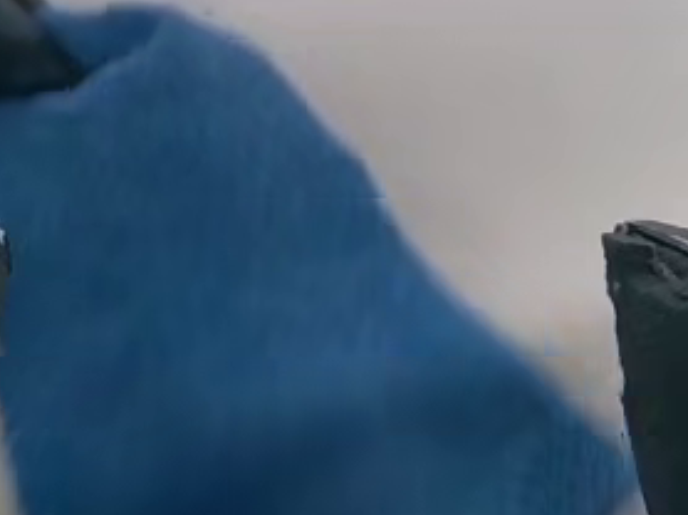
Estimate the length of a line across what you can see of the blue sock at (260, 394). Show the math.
True span ~ 8.2 cm
Edges: (18, 469), (487, 325)
Apparent span = sqrt((487 - 18)**2 + (469 - 325)**2) = 491 px
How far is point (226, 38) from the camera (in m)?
0.213
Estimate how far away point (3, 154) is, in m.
0.195
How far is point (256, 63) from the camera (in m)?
0.208
